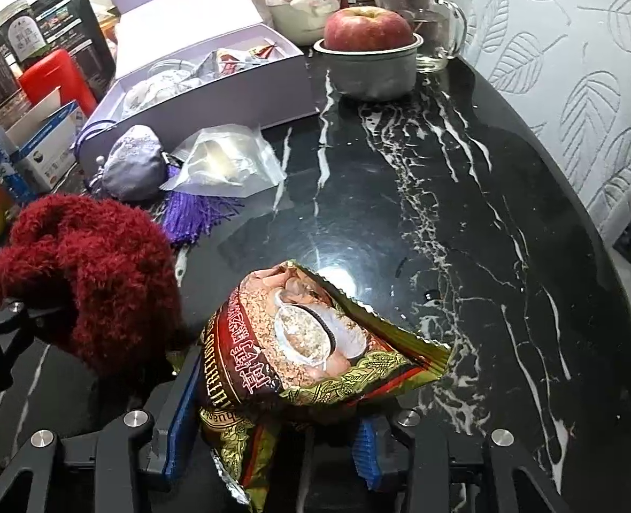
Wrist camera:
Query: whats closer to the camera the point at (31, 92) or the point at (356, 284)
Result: The point at (356, 284).
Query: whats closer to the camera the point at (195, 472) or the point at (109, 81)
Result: The point at (195, 472).
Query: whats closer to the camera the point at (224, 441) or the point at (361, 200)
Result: The point at (224, 441).
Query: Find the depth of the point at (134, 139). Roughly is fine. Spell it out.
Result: Two hundred seventeen millimetres.
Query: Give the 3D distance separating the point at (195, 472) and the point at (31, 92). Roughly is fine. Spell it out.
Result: Five hundred five millimetres.
